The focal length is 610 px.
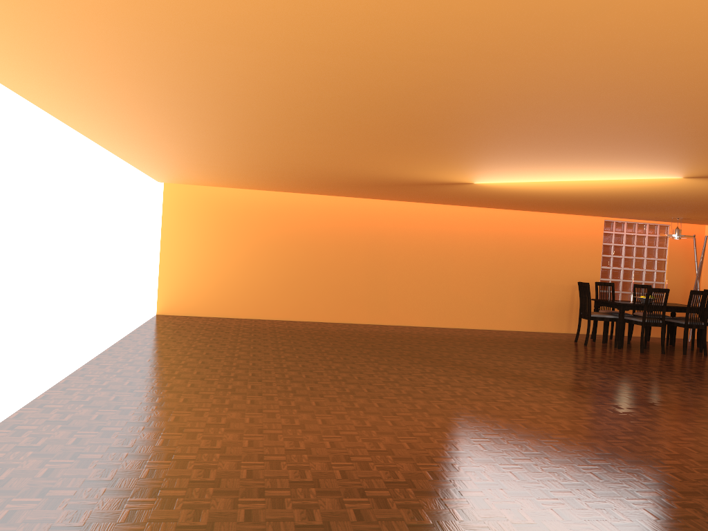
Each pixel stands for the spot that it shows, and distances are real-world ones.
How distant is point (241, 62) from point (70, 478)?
6.01 ft

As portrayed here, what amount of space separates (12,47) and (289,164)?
116 inches

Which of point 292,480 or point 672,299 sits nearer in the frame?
point 292,480

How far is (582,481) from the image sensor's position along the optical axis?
9.49ft

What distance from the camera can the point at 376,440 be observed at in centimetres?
331

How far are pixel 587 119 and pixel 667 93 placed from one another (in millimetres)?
534

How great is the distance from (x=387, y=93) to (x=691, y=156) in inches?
84.3

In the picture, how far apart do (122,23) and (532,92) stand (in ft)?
5.17

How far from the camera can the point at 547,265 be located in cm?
898

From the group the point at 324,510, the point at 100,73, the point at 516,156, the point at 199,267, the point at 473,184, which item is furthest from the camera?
the point at 199,267

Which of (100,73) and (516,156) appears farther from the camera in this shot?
(516,156)

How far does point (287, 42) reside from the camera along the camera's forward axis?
2.10 meters

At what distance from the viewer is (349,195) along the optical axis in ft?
25.5

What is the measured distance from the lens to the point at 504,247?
8867 mm

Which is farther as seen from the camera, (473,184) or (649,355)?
(649,355)

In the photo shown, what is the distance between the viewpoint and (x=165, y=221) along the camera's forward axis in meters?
8.12

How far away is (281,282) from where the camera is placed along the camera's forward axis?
27.5 ft

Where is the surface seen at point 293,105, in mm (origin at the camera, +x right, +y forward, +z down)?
(-299, 3029, -791)

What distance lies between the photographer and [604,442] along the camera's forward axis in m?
3.55

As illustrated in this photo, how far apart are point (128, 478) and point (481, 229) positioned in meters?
6.97

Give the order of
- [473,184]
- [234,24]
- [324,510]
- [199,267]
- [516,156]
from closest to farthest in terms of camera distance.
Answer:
[234,24], [324,510], [516,156], [473,184], [199,267]

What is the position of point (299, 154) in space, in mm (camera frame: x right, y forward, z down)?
(-415, 4626, -837)

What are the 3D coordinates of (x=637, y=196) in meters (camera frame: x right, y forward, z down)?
(2.74, 5.93, -0.67)
